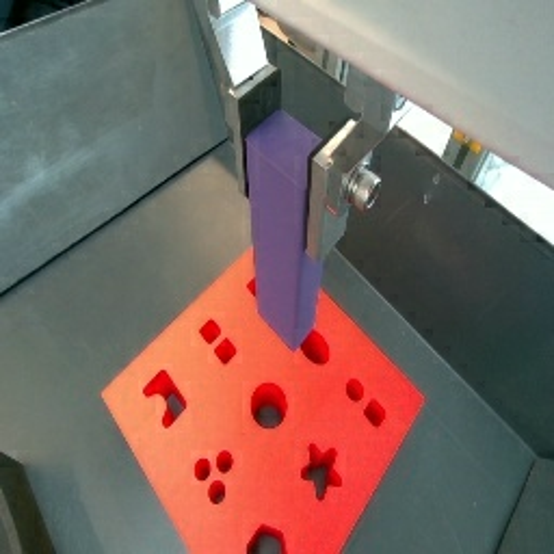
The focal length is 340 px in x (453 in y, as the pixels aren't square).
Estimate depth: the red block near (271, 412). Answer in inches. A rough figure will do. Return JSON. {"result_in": 15}
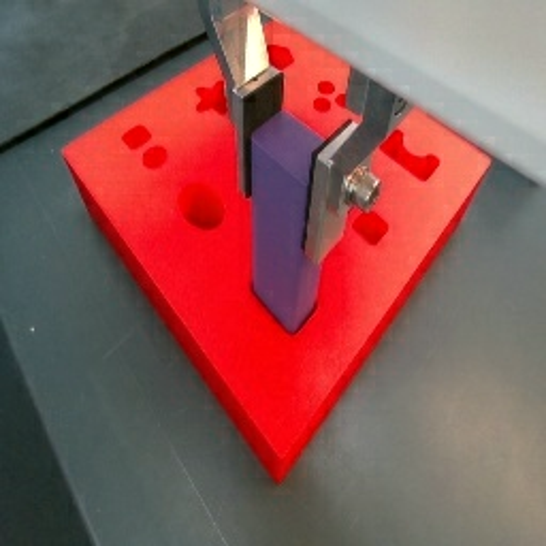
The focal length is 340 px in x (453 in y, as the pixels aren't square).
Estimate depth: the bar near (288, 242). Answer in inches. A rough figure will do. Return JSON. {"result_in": 6}
